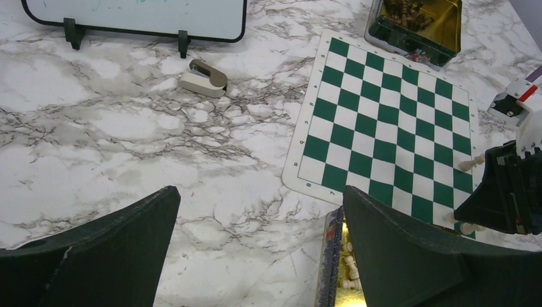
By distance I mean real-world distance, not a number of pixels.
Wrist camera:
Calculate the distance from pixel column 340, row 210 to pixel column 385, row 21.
0.367 m
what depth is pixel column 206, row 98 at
0.416 m
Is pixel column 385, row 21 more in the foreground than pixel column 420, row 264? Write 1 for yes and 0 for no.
0
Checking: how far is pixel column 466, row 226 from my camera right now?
0.418 m
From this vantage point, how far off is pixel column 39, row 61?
0.381 m
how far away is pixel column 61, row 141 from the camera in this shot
0.348 m
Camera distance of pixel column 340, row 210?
0.342 m
